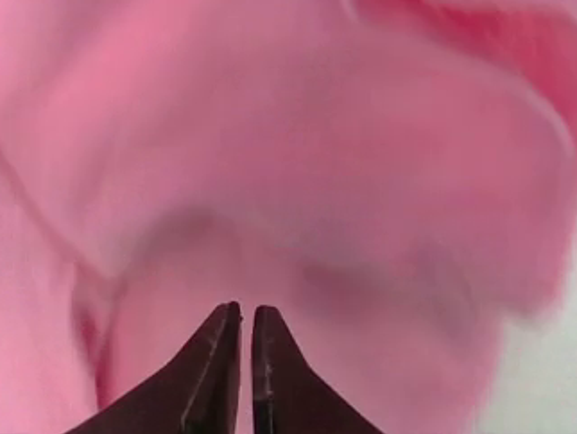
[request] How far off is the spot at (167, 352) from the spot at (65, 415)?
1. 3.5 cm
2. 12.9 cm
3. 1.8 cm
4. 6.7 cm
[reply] 1
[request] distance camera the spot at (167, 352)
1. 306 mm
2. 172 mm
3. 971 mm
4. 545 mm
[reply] 2
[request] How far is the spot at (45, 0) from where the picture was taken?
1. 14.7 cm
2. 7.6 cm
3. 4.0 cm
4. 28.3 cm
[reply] 1
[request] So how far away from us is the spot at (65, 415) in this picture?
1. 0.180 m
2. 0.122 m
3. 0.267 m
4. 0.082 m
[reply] 1
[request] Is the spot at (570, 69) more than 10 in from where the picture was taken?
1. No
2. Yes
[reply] 1
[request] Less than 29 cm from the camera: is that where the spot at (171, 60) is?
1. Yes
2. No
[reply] 1
